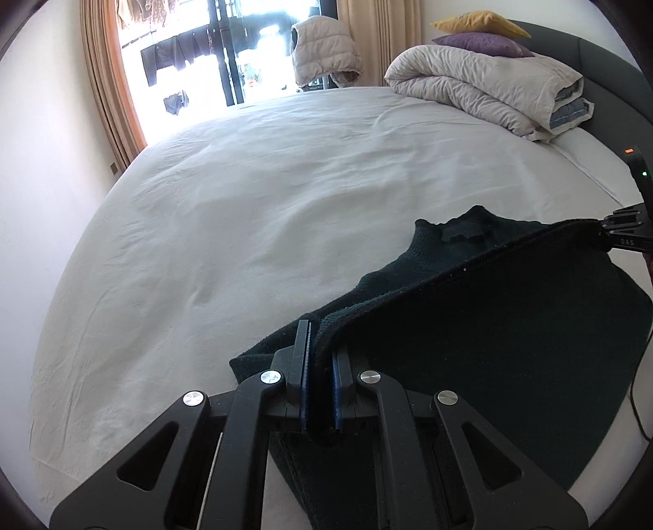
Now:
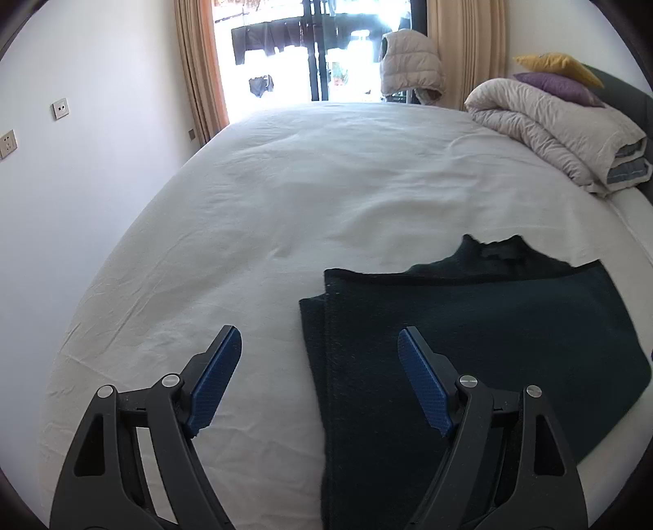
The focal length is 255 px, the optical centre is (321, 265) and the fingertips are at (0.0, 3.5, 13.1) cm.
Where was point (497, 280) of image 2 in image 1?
[469, 270]
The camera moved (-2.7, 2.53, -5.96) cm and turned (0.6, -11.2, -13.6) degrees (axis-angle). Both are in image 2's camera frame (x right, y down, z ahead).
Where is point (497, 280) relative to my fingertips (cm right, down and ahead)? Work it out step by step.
Same point in image 1: (469, 270)
Lens distortion: too large to triangulate
Depth ≈ 24.3 cm
Right of the camera ≈ 20.3 cm
Down from the camera ≈ 1.7 cm
From the fingertips = (right, down, depth) − fingertips = (20.3, 1.7, 24.3) − (0.0, 3.5, 13.1) = (20.3, -1.8, 11.2) cm
Between the fingers? no
